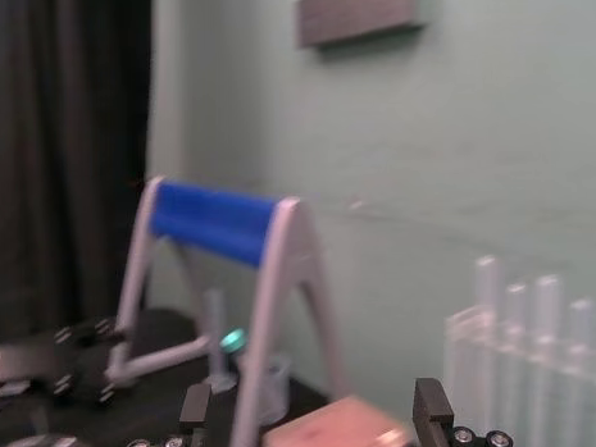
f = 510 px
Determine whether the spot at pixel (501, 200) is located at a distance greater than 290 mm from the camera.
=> yep
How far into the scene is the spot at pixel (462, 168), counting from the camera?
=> about 754 mm
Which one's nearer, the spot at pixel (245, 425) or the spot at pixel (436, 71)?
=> the spot at pixel (245, 425)
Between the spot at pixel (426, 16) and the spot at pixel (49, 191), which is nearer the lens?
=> the spot at pixel (426, 16)
